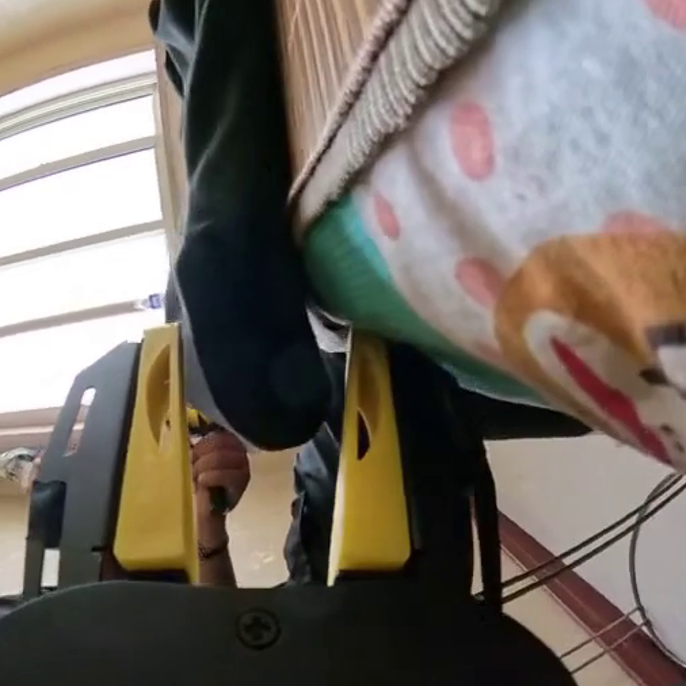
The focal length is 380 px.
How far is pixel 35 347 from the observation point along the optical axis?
1.651 meters

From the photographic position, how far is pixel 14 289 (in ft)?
5.256

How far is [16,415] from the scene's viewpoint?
1611 millimetres

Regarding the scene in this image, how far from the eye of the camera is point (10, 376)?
1.625m

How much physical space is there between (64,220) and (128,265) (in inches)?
19.70

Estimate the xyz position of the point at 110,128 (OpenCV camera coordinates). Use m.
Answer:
(-1.259, -1.241, 1.659)

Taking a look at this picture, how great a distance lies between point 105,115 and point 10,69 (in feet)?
2.289

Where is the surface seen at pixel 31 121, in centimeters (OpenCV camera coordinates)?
(-180.4, -137.8, 152.2)

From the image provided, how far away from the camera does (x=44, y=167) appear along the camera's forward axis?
1.580 metres

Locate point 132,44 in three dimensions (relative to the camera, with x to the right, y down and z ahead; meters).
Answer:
(-1.013, -1.594, 1.400)

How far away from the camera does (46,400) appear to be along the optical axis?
66.06 inches

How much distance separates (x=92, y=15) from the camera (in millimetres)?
1271

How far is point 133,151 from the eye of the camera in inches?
66.05

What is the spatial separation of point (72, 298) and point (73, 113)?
1144 mm

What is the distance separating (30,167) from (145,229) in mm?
943

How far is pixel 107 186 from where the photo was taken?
65.92 inches
